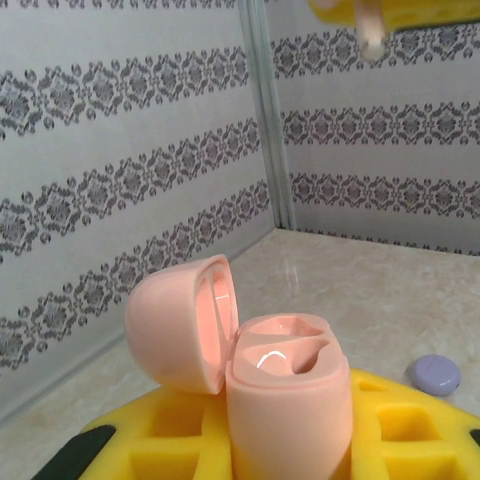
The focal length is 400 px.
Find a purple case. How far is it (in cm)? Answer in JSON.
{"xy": [435, 375], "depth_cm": 41.6}
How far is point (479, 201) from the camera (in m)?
0.678
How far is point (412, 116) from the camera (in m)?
0.679
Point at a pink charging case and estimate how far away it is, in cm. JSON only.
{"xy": [287, 401], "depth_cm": 5.5}
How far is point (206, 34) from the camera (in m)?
0.683
